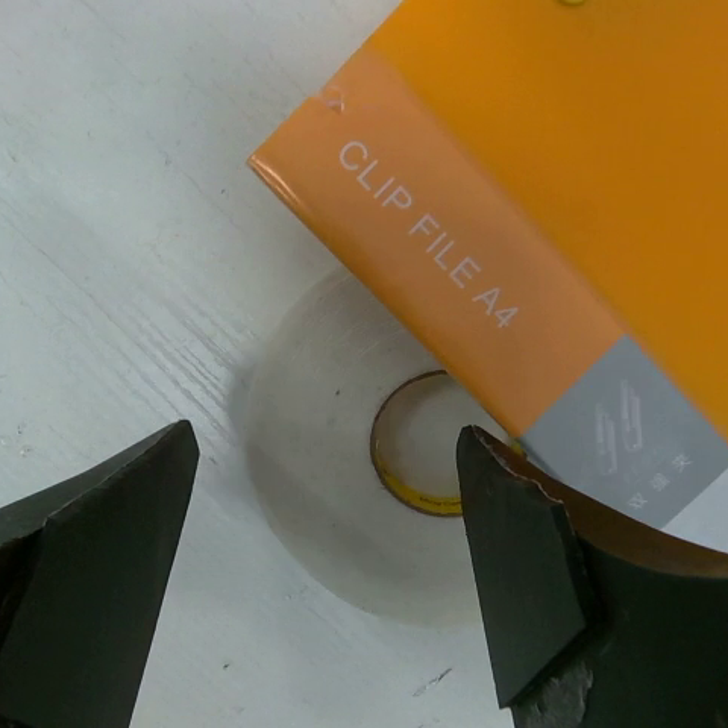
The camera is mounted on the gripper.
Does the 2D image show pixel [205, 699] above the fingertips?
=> no
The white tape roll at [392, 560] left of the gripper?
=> no
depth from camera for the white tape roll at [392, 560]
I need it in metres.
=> about 0.176 meters
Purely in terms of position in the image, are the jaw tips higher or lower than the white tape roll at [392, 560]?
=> higher
